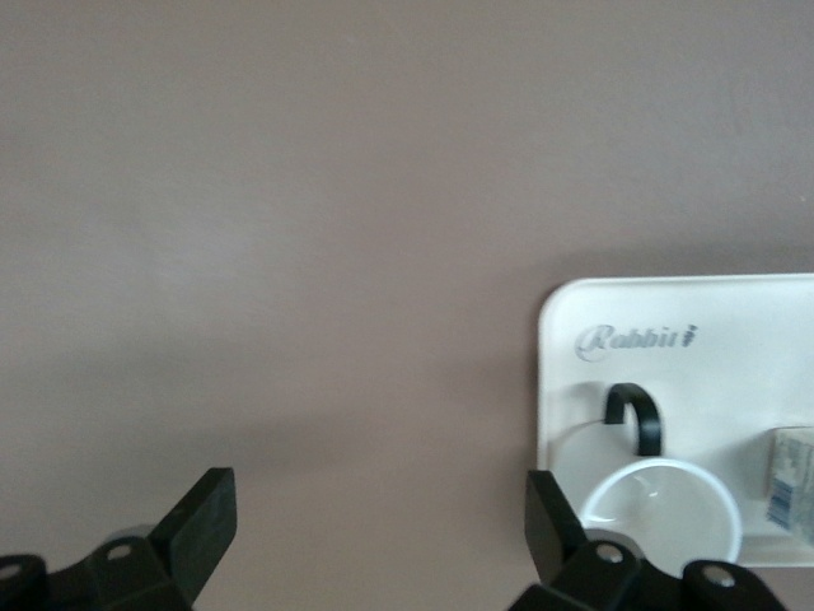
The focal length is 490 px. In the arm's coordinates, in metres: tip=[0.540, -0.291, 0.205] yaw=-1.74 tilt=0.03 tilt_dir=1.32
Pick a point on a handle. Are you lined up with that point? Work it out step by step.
Handle: at (623, 395)
Where the gripper would land: (407, 369)
Gap right in the picture ≈ 0.142 m
Gap up in the picture ≈ -0.007 m
Picture right, in the arm's axes = (cos(yaw), sin(yaw)) = (cos(-1.74), sin(-1.74)) = (-0.168, -0.986)
Picture up, in the arm's axes = (-sin(yaw), cos(yaw)) = (0.986, -0.168)
Move = gap right · picture right + gap up · picture up = 0.142 · (-0.168, -0.986) + (-0.007) · (0.986, -0.168) = (-0.031, -0.139) m
Goal = tip + move = (0.540, -0.291) + (-0.031, -0.139) = (0.509, -0.430) m
Distance to move = √((-0.031)² + (-0.139)²) = 0.142 m
Lined up (within 0.02 m)? 0.142 ≥ 0.02, so no
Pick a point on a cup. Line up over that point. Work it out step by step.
Cup: at (668, 505)
Where the gripper would land: (407, 369)
Gap right in the picture ≈ 0.196 m
Gap up in the picture ≈ -0.106 m
Picture right, in the arm's axes = (cos(yaw), sin(yaw)) = (cos(-1.74), sin(-1.74)) = (-0.168, -0.986)
Picture up, in the arm's axes = (-sin(yaw), cos(yaw)) = (0.986, -0.168)
Move = gap right · picture right + gap up · picture up = 0.196 · (-0.168, -0.986) + (-0.106) · (0.986, -0.168) = (-0.137, -0.175) m
Goal = tip + move = (0.540, -0.291) + (-0.137, -0.175) = (0.403, -0.466) m
Distance to move = √((-0.137)² + (-0.175)²) = 0.222 m
Lined up before the move (within 0.02 m)? 0.222 ≥ 0.02, so no
